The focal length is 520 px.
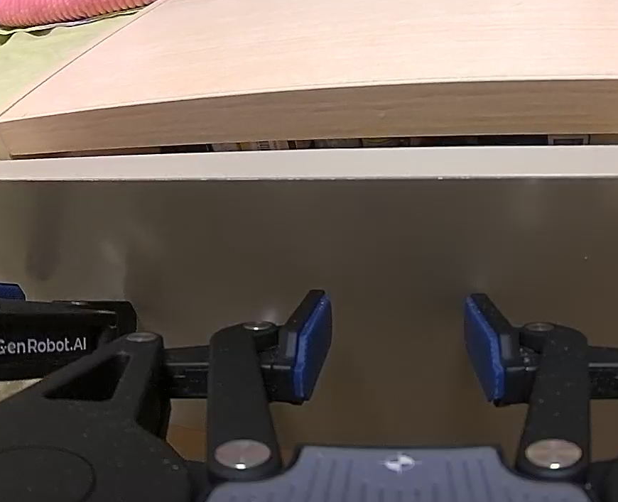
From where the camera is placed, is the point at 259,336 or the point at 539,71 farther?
the point at 539,71

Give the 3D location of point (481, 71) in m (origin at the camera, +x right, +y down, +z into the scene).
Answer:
(0.061, -0.064, 0.176)

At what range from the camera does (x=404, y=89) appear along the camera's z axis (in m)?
0.184

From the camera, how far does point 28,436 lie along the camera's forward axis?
0.202 feet

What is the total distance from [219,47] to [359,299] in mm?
174

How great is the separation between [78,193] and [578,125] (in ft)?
0.574

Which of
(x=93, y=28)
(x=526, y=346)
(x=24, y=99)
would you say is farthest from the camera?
(x=93, y=28)

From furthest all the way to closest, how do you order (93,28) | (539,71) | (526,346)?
1. (93,28)
2. (539,71)
3. (526,346)

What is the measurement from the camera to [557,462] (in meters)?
0.055

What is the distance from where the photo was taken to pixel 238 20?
301 mm

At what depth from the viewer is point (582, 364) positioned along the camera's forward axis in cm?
7.6

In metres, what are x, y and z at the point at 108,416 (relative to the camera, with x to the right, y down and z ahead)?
(-0.028, 0.023, 0.067)

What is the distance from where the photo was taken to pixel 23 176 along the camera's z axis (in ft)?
0.565

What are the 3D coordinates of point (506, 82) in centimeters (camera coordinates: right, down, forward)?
(6.8, -5.8, 17.0)

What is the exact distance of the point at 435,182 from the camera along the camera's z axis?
0.122 metres

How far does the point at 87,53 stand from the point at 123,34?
3.5 centimetres

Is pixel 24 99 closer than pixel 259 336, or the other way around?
pixel 259 336

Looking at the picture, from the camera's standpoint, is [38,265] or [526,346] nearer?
[526,346]

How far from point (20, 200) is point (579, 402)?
7.38 inches

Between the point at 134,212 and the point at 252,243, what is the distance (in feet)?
0.133

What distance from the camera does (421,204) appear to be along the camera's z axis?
0.418 ft

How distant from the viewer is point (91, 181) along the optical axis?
15.9cm

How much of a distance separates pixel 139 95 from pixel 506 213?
0.592 feet
